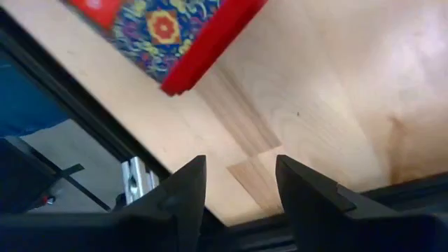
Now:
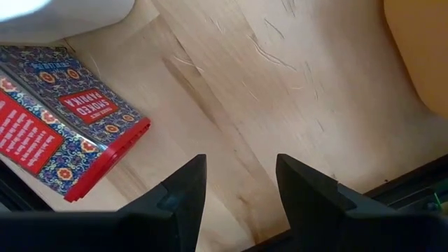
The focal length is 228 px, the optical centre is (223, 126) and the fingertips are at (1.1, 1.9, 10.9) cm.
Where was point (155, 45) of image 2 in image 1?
out of view
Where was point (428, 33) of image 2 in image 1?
out of view
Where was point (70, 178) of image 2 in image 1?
[173, 42]
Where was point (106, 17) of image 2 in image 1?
out of view
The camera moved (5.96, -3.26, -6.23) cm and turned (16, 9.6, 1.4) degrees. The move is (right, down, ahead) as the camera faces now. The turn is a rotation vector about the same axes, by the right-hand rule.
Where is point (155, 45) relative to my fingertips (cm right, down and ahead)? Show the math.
Same point in image 1: out of view, so can't triangulate
Depth ≈ 16.4 cm
Right of the camera = (x - centre x) × depth / focal length = (155 - 223) × 16.4 / 228 = -4.9 cm
Down from the camera = (y - centre y) × depth / focal length = (45 - 126) × 16.4 / 228 = -5.8 cm
Offset = (right, down, depth) - fingertips = (-4.9, -5.8, 16.4) - (1.1, 1.9, 10.9) = (-6.0, -7.7, 5.5) cm
Between the fingers? no
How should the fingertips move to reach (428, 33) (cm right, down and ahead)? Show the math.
Same point in image 1: out of view, so can't triangulate
Depth ≈ 11.9 cm
Right of the camera = (x - centre x) × depth / focal length = (428 - 223) × 11.9 / 228 = 10.7 cm
Down from the camera = (y - centre y) × depth / focal length = (33 - 126) × 11.9 / 228 = -4.9 cm
Offset = (right, down, depth) - fingertips = (10.7, -4.9, 11.9) - (1.1, 1.9, 10.9) = (9.6, -6.8, 1.0) cm
Between the fingers? no
